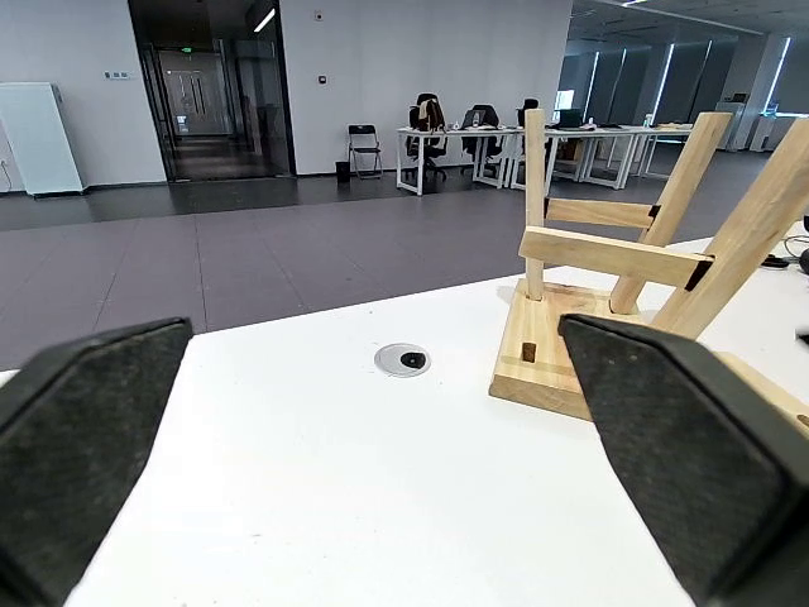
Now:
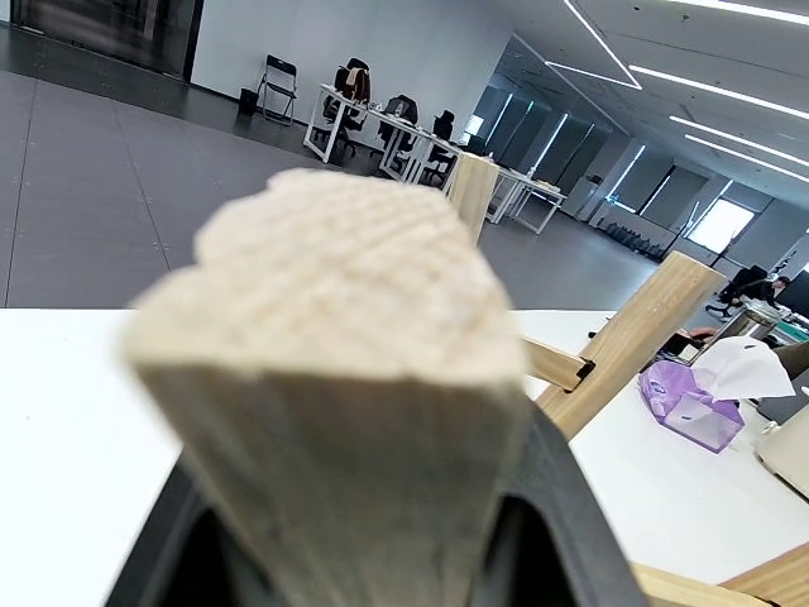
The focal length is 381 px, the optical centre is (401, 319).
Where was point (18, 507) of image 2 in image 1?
[234, 431]
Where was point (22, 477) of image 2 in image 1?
[234, 417]
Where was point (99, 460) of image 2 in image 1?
[276, 404]
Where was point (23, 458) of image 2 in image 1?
[233, 407]
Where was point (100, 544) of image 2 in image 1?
[284, 445]
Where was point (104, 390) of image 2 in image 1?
[272, 367]
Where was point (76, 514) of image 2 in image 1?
[268, 431]
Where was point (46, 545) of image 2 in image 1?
[253, 448]
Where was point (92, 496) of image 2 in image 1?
[276, 422]
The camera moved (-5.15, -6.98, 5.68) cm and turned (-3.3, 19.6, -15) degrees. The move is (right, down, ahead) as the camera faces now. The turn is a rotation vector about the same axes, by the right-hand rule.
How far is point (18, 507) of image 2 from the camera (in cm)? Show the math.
Same point in image 1: (234, 431)
Lens distortion: small
Without the rotation = (234, 431) rotated by (3.3, -19.6, 15) degrees = (18, 356)
Shift in y = 356 - 507 = -151 px
Pixels from centre = 356 - 319 = 37 px
Depth = (focal length * move down - pixels from centre * move ahead) / shift = (381 * (-6.98) - 37 * 5.68) / (-151) = (-2659.38 - 210.16) / (-151) = -2869.54 / (-151) = 19.0 cm
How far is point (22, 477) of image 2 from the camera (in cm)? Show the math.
Same point in image 1: (234, 417)
Lens distortion: small
Without the rotation = (234, 417) rotated by (3.3, -19.6, 15) degrees = (23, 339)
Shift in y = 339 - 477 = -138 px
Pixels from centre = 339 - 319 = 20 px
Depth = (focal length * move down - pixels from centre * move ahead) / shift = (381 * (-6.98) - 20 * 5.68) / (-138) = (-2659.38 - 113.6) / (-138) = -2772.98 / (-138) = 20.1 cm
